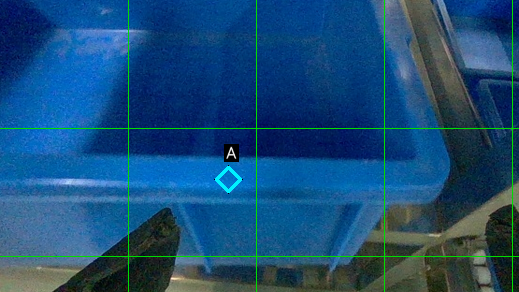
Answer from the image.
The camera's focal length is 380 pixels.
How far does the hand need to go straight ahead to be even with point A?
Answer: about 6.0 cm
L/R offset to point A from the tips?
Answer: left 4.2 cm
